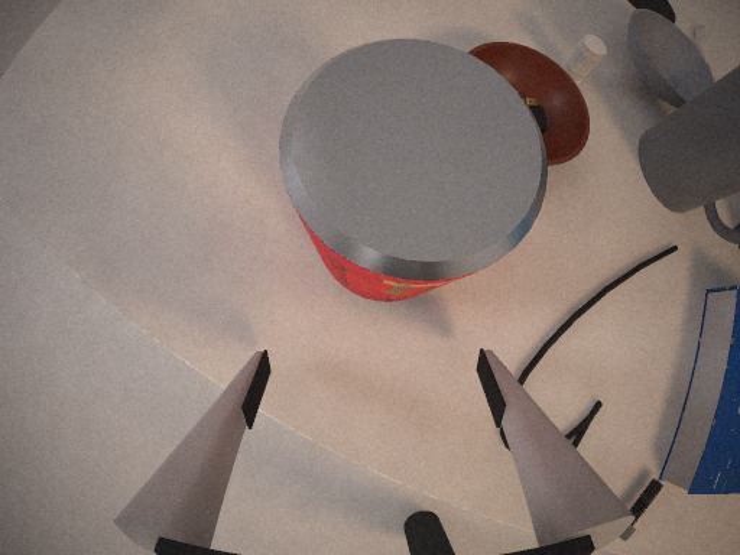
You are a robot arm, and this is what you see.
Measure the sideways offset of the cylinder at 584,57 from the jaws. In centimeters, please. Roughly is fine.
14 cm right.
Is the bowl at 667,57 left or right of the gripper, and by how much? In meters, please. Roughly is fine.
0.27 m right.
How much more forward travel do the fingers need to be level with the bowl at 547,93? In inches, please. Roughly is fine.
Approx. 4 in.
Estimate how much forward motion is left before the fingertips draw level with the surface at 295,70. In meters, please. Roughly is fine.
Approx. 0.10 m.
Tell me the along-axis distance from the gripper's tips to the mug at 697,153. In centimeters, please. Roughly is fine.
Approx. 4 cm.
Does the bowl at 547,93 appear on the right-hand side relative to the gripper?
Yes.
